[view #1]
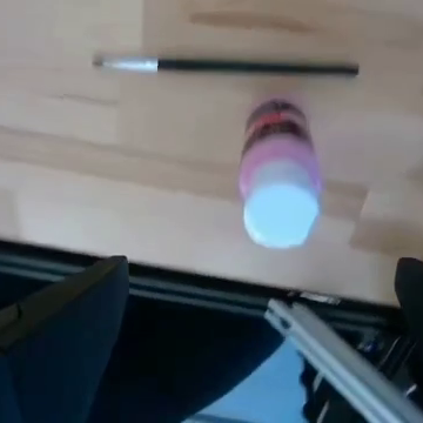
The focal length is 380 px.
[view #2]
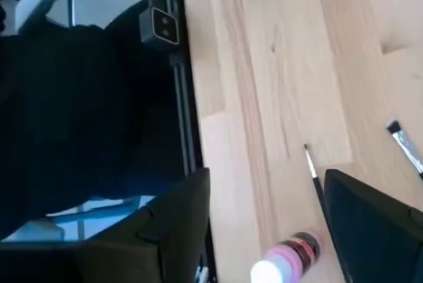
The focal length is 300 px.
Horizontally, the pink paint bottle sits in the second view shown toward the right.
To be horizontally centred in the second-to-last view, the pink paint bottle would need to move left.
